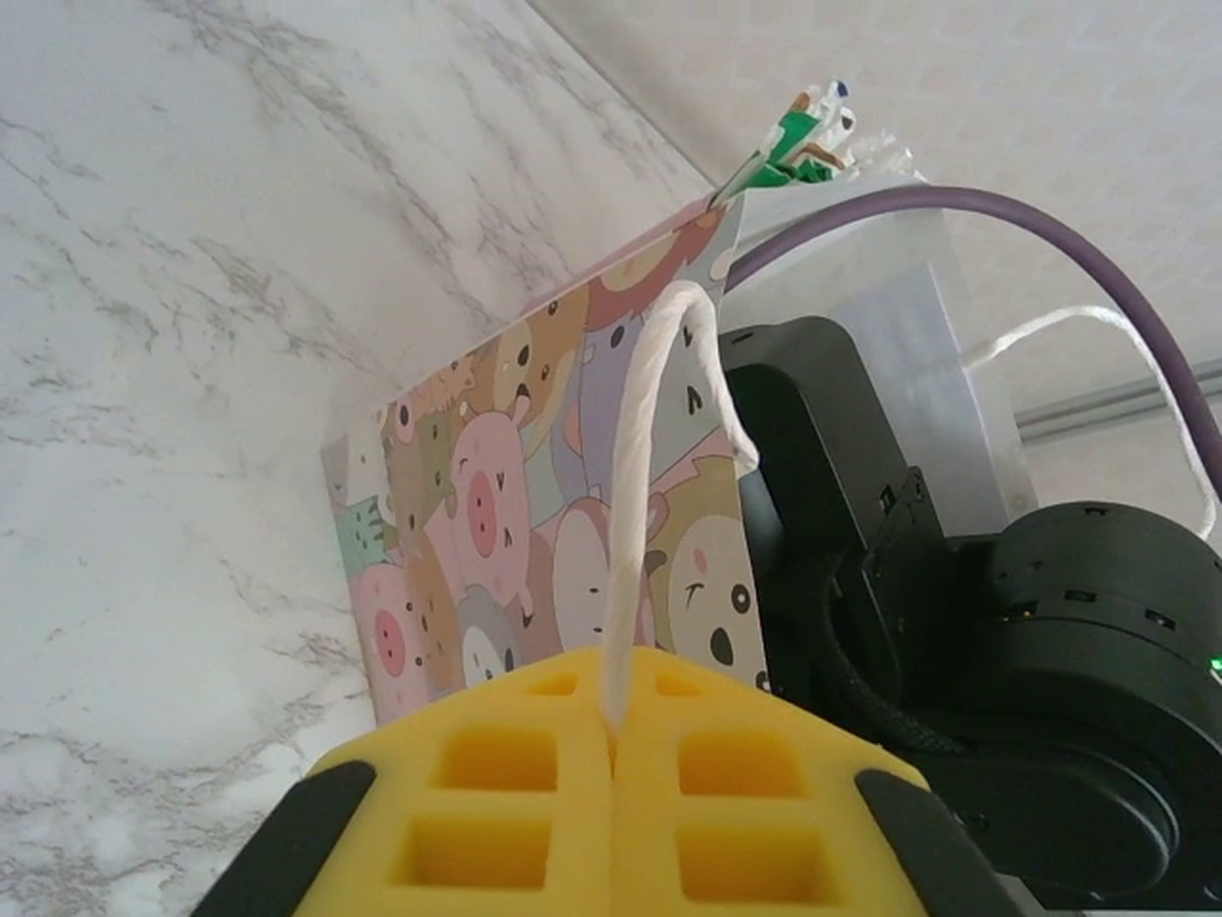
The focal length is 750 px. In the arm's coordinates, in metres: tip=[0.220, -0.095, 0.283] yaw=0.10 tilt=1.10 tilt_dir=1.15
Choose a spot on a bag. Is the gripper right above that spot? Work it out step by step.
Bag: at (552, 554)
Spot straight below the gripper: (116, 715)
Offset right in the picture ~ 0.066 m
Offset up in the picture ~ 0.046 m
Picture right, in the arm's axes = (cos(yaw), sin(yaw)) = (cos(0.10), sin(0.10)) = (0.995, 0.100)
Picture up, in the arm's axes = (-sin(yaw), cos(yaw)) = (-0.100, 0.995)
Move = offset right * picture right + offset up * picture up = 0.066 * (0.995, 0.100) + 0.046 * (-0.100, 0.995) = (0.061, 0.052) m
Goal = tip + move = (0.220, -0.095) + (0.061, 0.052) = (0.281, -0.043) m
Distance to move = sqrt(0.061**2 + 0.052**2) = 0.080 m
Lined up (within 0.02 m)? 0.080 >= 0.02, so no
